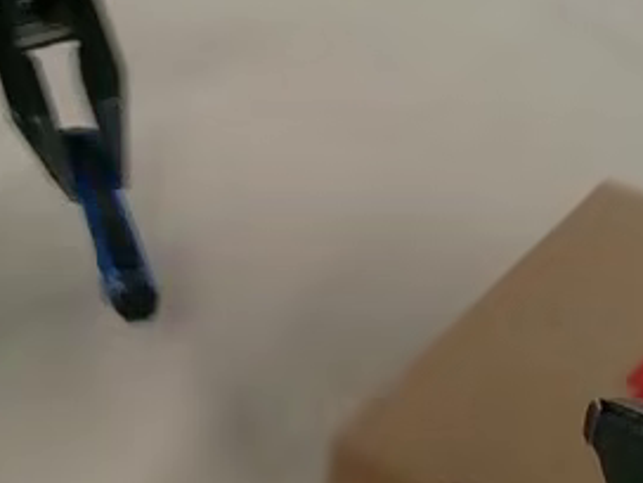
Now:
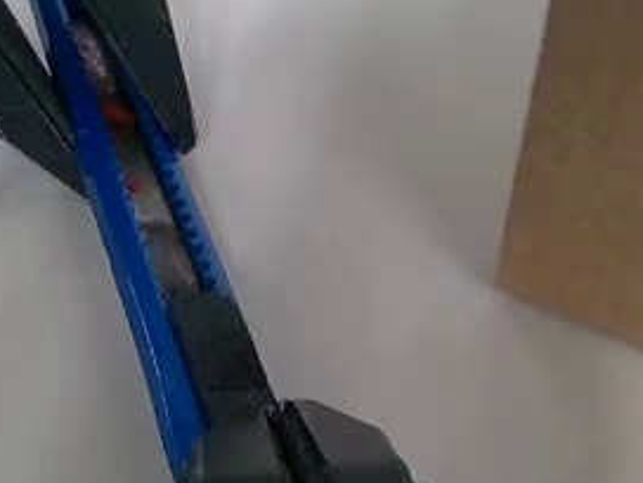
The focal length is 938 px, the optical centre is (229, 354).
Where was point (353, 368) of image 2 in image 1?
out of view
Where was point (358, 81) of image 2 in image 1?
[301, 464]
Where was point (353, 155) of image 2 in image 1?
out of view
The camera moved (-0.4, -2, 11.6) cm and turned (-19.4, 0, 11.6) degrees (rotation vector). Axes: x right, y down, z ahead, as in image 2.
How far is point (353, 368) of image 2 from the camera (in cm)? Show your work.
Match in image 1: out of view, so can't triangulate
Depth by eye ≈ 13.0 cm
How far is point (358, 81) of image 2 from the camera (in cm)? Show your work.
Match in image 1: (301, 464)
Lens distortion: small
Corrected for the turn = (301, 464) rotated by (19.4, 0, -11.6) degrees = (291, 127)
Disparity in x = 291 - 358 = -67 px
Pixels from centre = 291 - 229 = 62 px
Depth = (focal length × move right - pixels from centre × move ahead) / disparity = (938 × (-0.4) - 62 × 11.6) / (-67) = (-375.2 - 719.2) / (-67) = -1094.4 / (-67) = 16.3 cm
